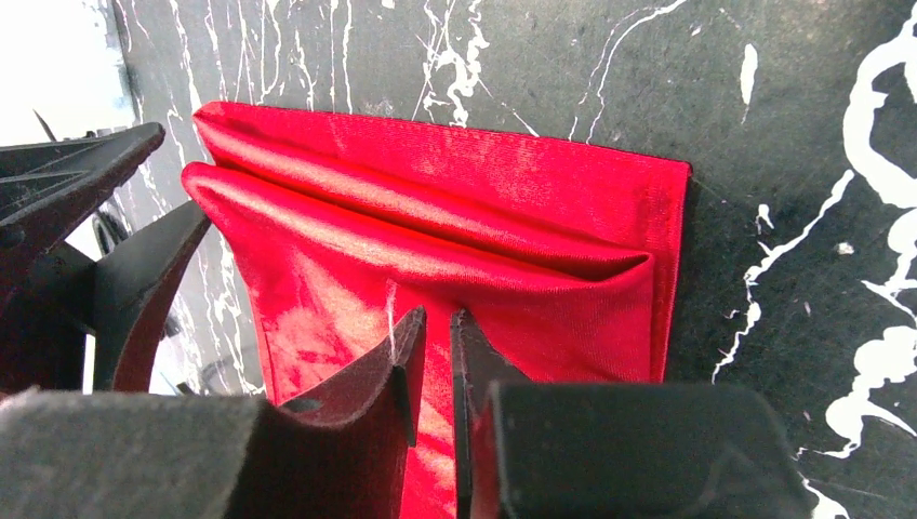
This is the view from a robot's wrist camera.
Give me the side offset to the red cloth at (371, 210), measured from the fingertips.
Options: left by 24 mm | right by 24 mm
left by 24 mm
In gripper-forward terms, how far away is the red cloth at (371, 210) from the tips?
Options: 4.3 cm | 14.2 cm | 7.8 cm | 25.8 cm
4.3 cm
